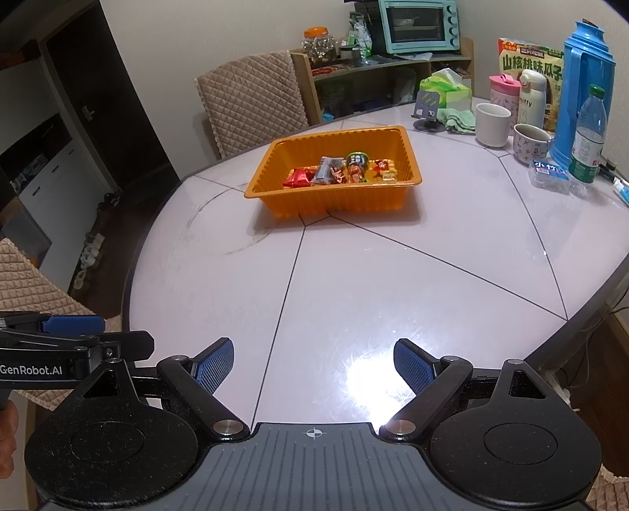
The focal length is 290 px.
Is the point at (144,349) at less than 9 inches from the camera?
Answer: yes
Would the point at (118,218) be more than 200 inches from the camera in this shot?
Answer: no
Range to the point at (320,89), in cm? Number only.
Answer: 135.1
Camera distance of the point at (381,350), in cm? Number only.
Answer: 31.9
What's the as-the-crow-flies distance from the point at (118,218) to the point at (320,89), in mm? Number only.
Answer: 2116
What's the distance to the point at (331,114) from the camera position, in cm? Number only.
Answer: 136.8
